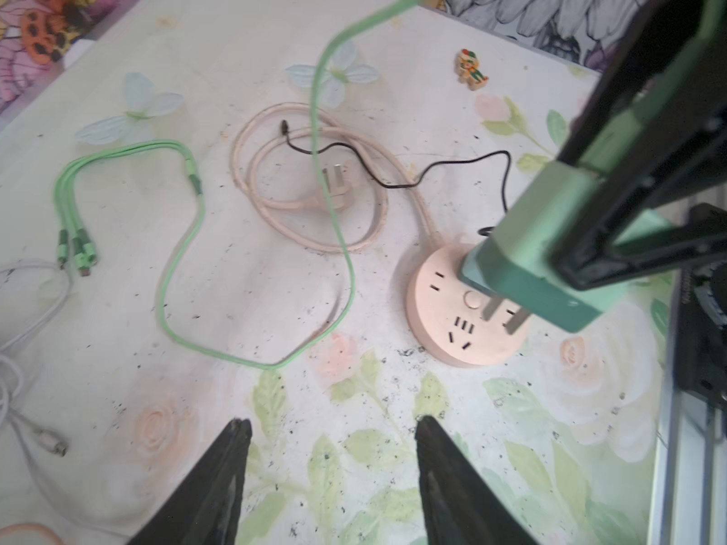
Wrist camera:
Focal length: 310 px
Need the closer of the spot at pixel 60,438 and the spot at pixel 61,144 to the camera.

the spot at pixel 60,438

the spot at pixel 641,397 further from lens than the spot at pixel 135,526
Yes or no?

yes

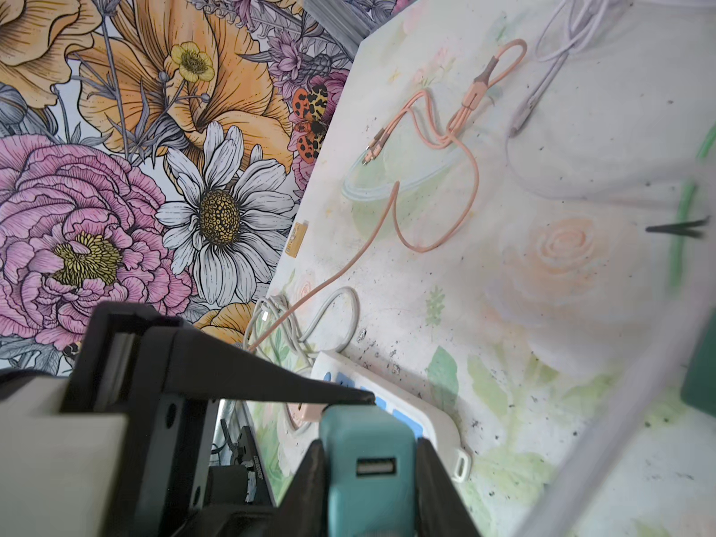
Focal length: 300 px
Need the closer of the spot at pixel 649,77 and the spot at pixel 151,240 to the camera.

the spot at pixel 649,77

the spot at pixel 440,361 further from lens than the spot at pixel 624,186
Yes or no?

yes

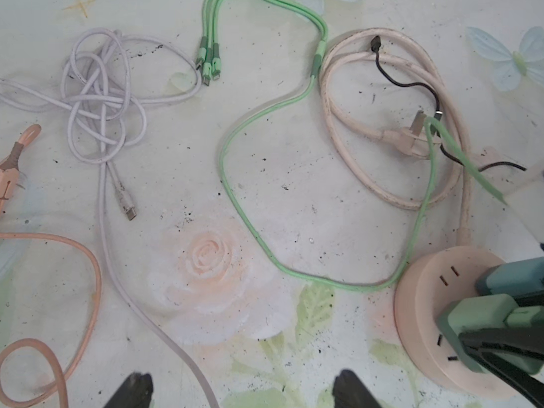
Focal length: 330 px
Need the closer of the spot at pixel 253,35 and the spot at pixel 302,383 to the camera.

the spot at pixel 302,383

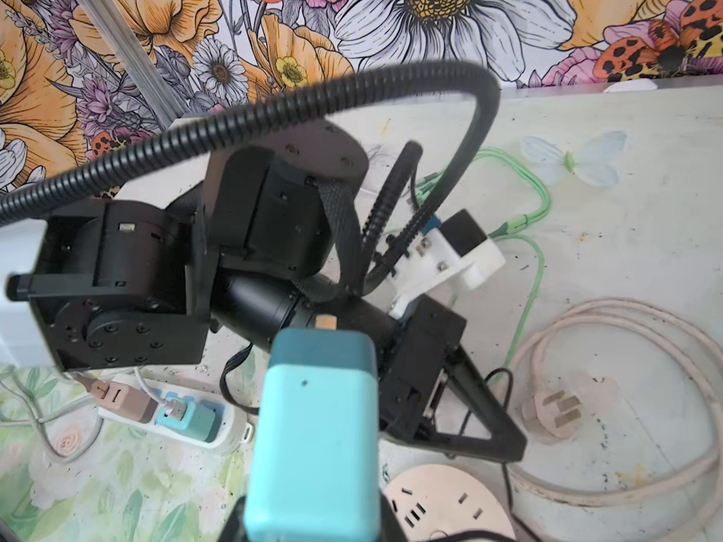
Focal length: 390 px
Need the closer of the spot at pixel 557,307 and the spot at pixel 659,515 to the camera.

the spot at pixel 659,515

